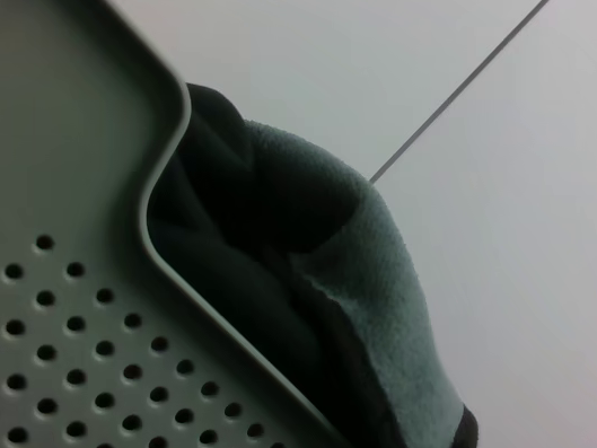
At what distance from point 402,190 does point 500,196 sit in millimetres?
86

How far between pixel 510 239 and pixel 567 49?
0.513 feet

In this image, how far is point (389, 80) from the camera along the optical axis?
0.509 meters

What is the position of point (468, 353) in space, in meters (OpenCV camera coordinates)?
(0.138, 0.106, 0.566)

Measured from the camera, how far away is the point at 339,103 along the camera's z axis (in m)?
0.500

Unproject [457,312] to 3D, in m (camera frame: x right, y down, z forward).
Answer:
(0.128, 0.071, 0.558)

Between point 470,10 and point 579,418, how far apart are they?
0.359 metres

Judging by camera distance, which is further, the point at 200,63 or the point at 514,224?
the point at 514,224

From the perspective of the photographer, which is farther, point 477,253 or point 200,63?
point 477,253

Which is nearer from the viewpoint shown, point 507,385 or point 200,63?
point 200,63

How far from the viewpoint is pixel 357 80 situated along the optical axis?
50.1 cm

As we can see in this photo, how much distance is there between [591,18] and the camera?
557 mm

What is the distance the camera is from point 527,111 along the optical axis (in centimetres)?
55.2

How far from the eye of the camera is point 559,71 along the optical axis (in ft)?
1.822

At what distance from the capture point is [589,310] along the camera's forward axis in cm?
59.9

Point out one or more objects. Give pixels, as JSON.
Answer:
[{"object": "towel", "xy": [378, 258]}]

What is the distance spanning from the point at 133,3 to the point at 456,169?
0.268 metres

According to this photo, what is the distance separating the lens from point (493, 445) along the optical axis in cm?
58.2
